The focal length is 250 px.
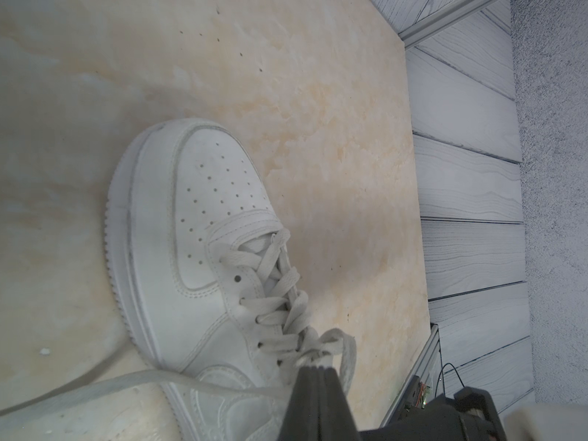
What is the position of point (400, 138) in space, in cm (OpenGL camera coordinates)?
(23.9, 17.1, -54.7)

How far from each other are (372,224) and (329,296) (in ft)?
0.531

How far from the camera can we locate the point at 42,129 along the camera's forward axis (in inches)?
5.60

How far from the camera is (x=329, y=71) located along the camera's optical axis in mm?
352

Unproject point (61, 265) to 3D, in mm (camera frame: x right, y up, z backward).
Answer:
(-126, -23, -142)

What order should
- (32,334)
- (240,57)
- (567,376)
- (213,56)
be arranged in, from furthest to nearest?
(567,376)
(240,57)
(213,56)
(32,334)

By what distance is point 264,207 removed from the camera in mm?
169

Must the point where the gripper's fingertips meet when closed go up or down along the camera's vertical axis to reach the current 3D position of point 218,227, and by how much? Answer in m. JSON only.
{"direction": "up", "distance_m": 0.051}

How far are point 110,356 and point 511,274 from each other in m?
0.755

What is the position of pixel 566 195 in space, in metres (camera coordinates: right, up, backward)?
(0.580, 0.051, -0.489)

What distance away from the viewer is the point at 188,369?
5.36 inches

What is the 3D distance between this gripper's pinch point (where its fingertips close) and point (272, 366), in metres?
0.047

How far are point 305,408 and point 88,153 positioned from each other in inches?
6.85

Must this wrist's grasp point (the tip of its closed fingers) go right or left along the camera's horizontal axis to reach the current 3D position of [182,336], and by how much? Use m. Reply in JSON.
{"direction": "left", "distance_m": 0.067}

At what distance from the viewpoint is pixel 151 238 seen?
0.137 m

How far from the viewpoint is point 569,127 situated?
479 millimetres

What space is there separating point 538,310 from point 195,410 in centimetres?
75.2

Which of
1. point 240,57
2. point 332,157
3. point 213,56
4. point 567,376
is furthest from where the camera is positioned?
point 567,376

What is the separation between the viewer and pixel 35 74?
0.143 meters

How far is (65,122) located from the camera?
0.490 ft

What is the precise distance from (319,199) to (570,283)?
618 millimetres

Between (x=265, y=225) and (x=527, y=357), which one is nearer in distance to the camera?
(x=265, y=225)

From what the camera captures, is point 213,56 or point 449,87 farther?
point 449,87

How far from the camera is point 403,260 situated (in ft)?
1.685

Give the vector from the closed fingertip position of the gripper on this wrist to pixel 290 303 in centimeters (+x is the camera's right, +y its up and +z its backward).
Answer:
(-0.8, 0.9, -5.1)

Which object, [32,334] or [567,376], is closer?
[32,334]

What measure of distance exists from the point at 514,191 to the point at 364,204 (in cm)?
41.3
